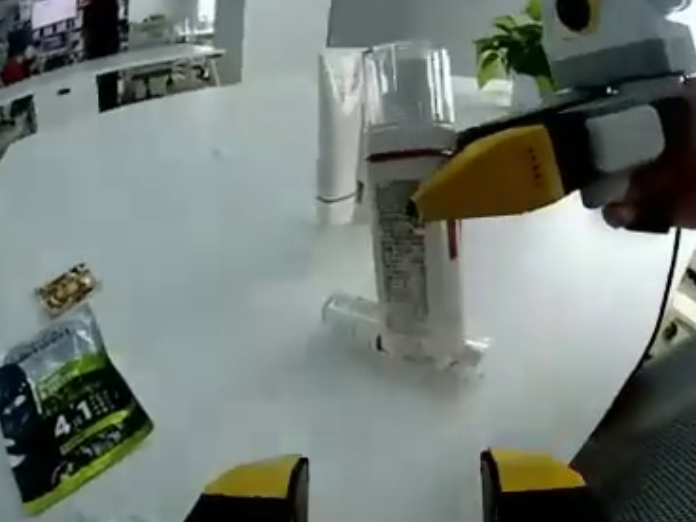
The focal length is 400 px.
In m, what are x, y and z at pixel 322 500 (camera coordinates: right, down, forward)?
(-0.017, 0.130, 0.190)

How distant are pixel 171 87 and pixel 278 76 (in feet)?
4.923

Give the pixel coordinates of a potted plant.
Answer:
(521, 46)

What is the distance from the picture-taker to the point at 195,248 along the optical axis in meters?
0.378

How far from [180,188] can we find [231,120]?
31.9cm

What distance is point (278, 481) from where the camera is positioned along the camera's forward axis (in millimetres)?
89

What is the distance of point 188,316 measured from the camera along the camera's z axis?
0.988 feet

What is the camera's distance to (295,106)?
85.3cm

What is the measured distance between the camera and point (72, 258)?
355mm

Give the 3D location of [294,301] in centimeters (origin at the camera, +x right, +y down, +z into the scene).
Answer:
(-4.4, 3.3, 32.5)

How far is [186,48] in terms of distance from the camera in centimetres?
242.8

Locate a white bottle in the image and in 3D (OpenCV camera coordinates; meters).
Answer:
[405, 241], at (0.020, -0.007, 0.136)

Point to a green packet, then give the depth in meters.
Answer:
(61, 407), 0.215 meters

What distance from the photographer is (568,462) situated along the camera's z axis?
0.670ft

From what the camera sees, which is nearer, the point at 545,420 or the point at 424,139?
the point at 424,139

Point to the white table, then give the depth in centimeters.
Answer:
[199, 231], 40.4 centimeters

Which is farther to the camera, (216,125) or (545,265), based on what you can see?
(216,125)

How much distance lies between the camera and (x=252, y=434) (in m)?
0.223

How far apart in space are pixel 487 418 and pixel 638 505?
11.8 cm

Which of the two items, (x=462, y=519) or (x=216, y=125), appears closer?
(x=462, y=519)

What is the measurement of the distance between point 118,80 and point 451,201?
159.35 inches

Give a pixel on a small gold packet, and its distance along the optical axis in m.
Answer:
(65,292), 0.311 m
